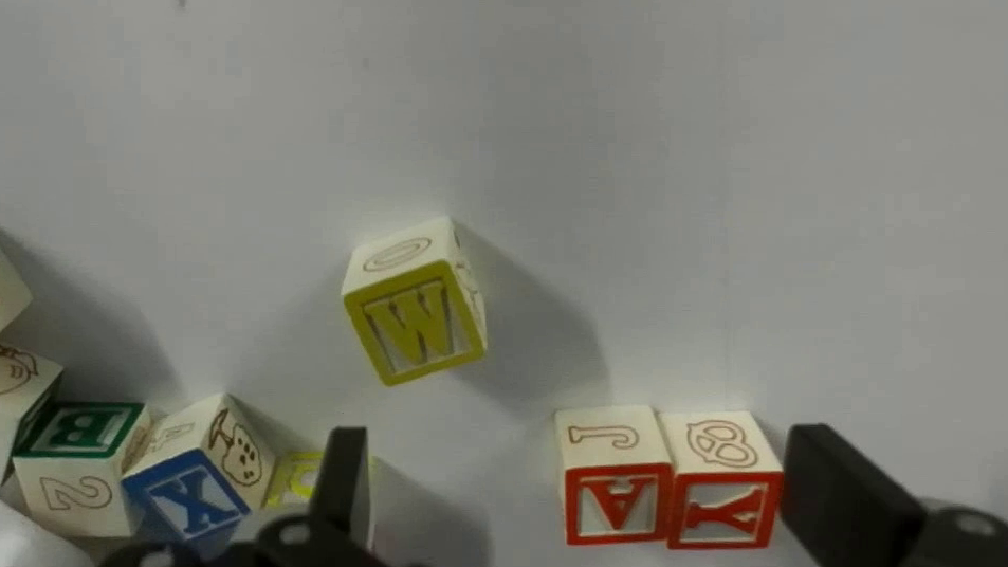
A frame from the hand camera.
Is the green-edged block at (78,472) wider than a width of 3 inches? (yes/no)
no

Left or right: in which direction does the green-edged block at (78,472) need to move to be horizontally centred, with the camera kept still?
right

